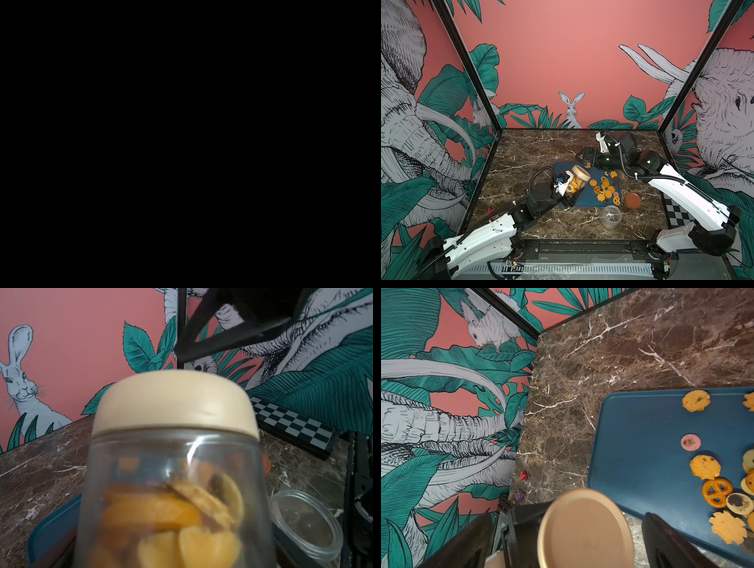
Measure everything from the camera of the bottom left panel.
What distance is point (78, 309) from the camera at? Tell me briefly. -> Roughly 45.9 cm.
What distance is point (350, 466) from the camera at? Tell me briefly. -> Roughly 43.6 cm.
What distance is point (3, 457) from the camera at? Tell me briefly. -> Roughly 39.4 cm.
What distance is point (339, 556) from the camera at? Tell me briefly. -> Roughly 28.9 cm.
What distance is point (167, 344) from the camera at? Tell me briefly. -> Roughly 78.4 cm.
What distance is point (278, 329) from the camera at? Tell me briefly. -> Roughly 11.0 cm.
